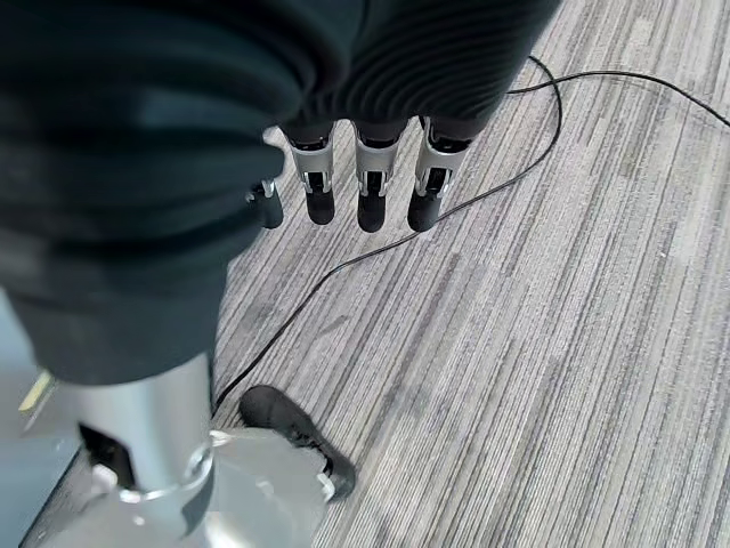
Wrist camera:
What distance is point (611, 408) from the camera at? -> 47.4 centimeters
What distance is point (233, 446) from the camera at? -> 24.2 centimeters
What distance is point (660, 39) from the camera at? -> 60.4 centimeters
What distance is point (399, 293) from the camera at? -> 52.5 centimeters
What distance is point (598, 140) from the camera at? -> 56.6 centimeters
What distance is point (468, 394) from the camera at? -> 48.7 centimeters
